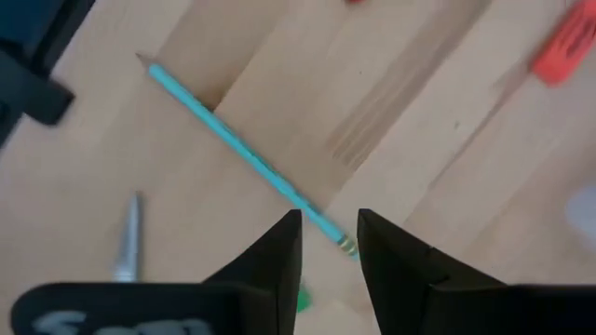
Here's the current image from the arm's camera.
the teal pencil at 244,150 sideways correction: 0.045 m to the left
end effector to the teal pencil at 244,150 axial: 0.085 m
